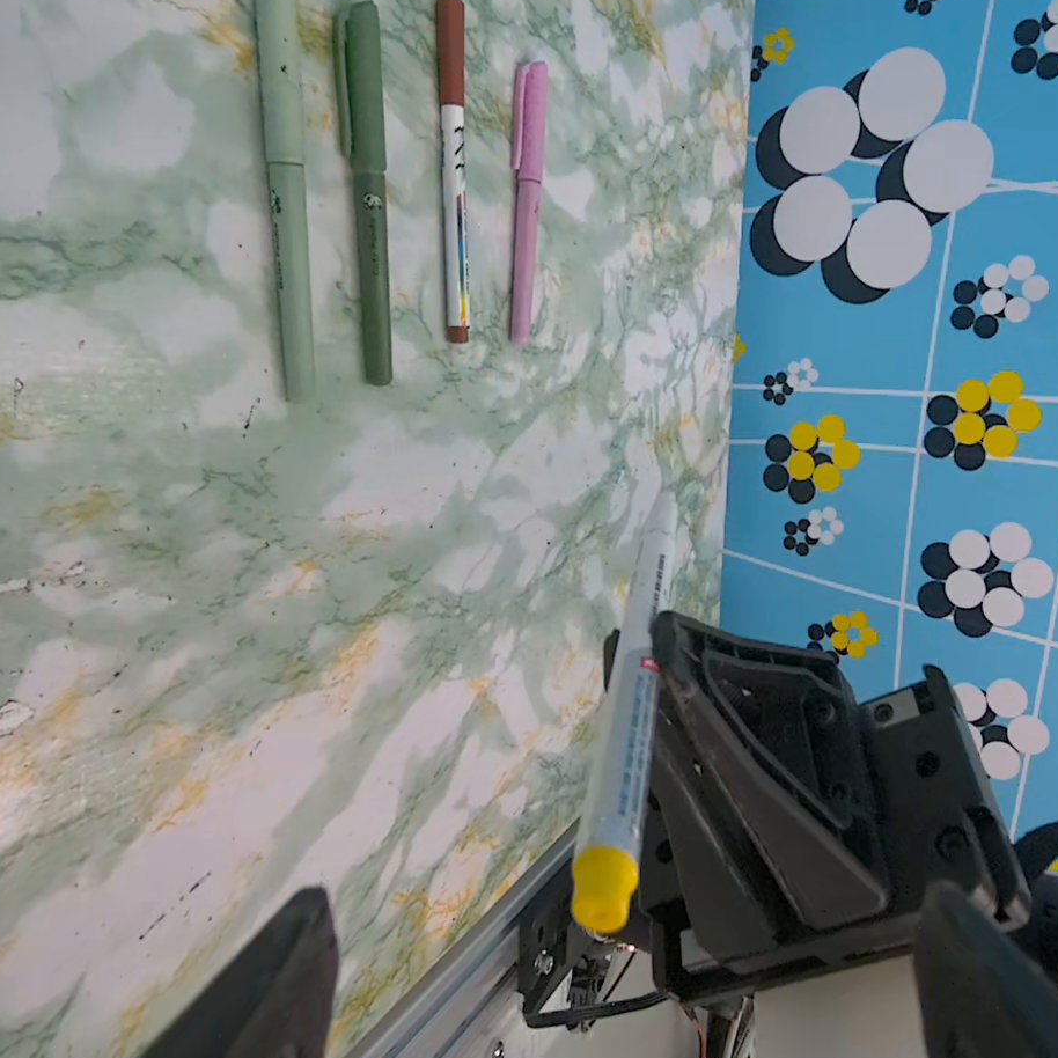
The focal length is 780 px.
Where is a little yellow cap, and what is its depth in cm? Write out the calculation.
Location: (601, 868)
Endpoints: (601, 935), (607, 848)
Apparent size = √((607 − 601)² + (935 − 848)²) = 87 px
Physical size ≈ 1.4 cm
Distance from the camera = focal length × physical size ÷ apparent size = 780 × 1.4 ÷ 87 = 12.6 cm
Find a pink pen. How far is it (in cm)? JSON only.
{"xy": [531, 82], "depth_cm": 40.4}
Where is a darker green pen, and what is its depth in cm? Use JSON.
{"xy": [361, 24], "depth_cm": 29.6}
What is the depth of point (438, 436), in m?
0.376
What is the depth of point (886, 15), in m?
0.739
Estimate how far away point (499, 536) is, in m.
0.429
